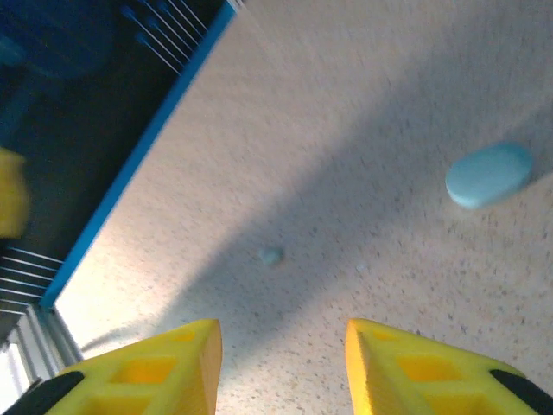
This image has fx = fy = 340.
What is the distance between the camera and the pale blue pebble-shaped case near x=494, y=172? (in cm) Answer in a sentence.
From the viewpoint of this photo, the pale blue pebble-shaped case near x=494, y=172 is 25 centimetres away.
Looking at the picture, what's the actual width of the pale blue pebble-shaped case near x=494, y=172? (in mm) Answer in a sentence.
From the image, the width of the pale blue pebble-shaped case near x=494, y=172 is estimated at 41 millimetres.
